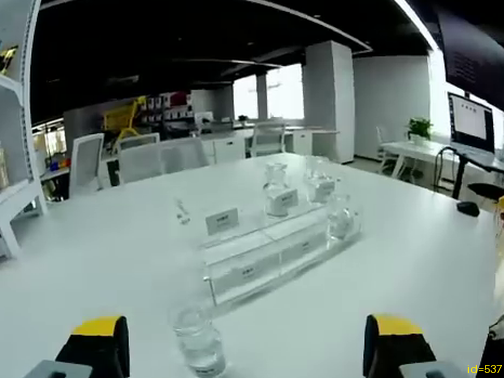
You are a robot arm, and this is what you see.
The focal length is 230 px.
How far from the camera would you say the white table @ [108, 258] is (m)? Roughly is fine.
0.39m
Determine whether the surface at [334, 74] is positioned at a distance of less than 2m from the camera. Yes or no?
no
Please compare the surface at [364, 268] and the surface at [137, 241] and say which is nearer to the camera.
the surface at [364, 268]
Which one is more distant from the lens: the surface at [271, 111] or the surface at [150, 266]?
the surface at [271, 111]
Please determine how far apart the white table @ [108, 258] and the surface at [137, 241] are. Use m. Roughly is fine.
0.08m
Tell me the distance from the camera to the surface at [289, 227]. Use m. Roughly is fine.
0.39m
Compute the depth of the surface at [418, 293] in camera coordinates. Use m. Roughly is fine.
0.26m
